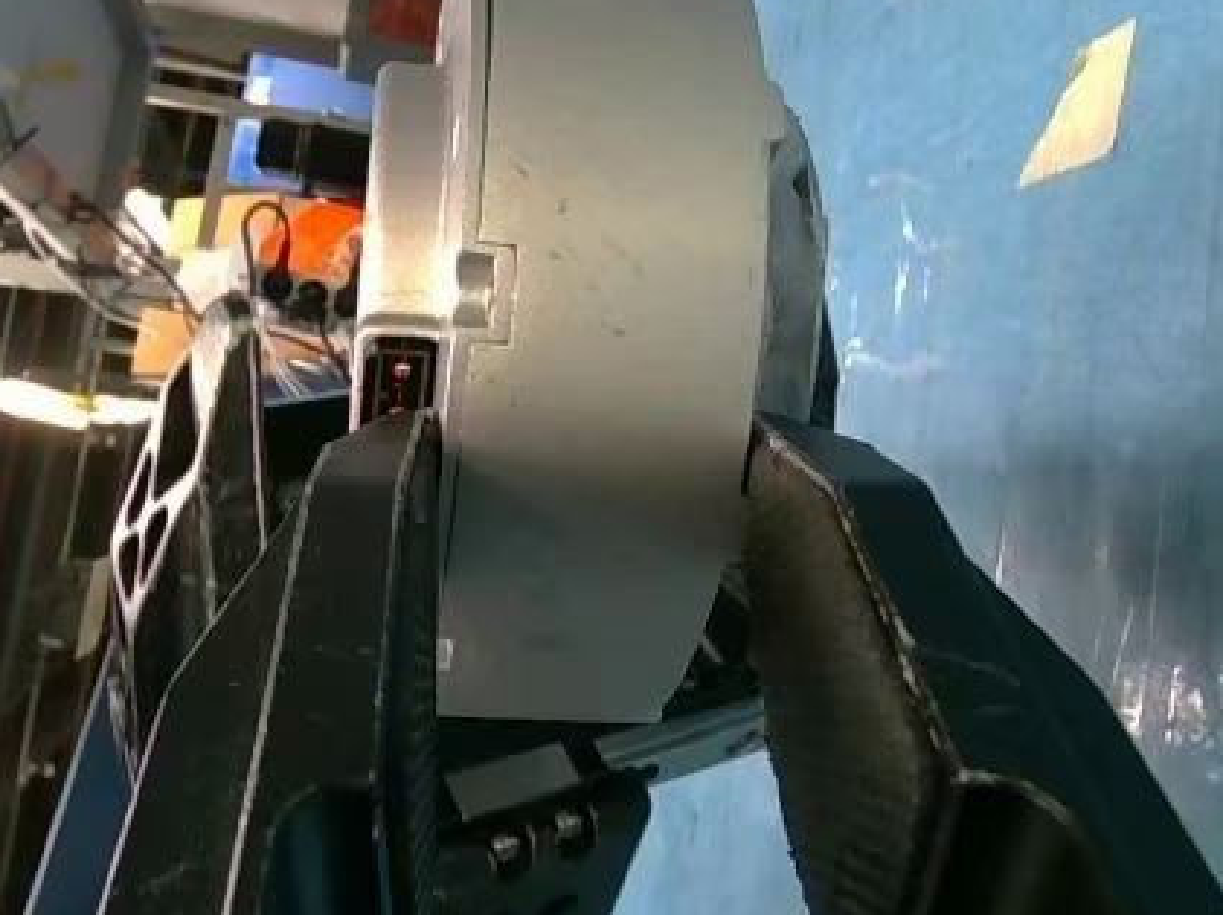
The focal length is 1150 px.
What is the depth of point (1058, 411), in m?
0.21
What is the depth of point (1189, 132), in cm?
19.2
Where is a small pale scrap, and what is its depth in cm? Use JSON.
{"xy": [1079, 100], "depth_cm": 22.4}
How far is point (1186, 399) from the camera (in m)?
0.18
